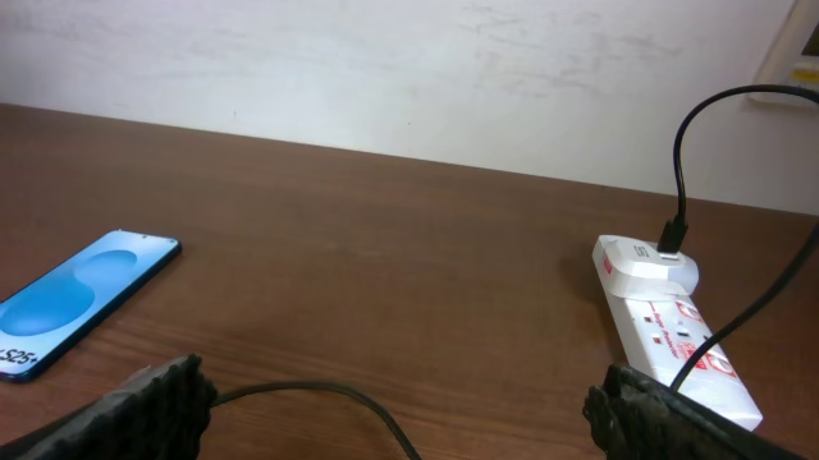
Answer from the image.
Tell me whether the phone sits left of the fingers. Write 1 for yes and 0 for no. 1
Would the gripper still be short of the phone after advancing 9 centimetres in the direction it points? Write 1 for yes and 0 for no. 1
